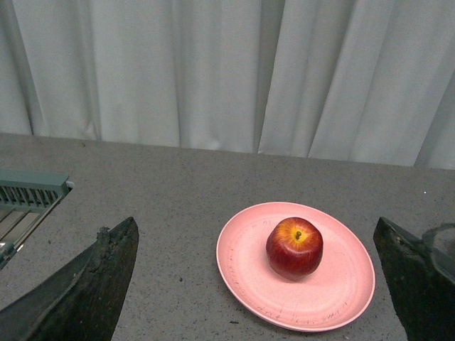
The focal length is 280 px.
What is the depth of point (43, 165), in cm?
64.4
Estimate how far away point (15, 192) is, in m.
0.608
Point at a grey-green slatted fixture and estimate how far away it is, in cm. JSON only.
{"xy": [28, 192], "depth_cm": 60.3}
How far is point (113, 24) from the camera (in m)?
0.591
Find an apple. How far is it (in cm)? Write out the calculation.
Position in the image: (295, 247)
Endpoints: (277, 272), (312, 225)
Size in the image = sqrt((312 - 277)**2 + (272 - 225)**2) = 59 px
Physical size ~ 8.1 cm
Depth = focal length * physical size / size in the image = 280 * 8.1 / 59 = 38.4 cm
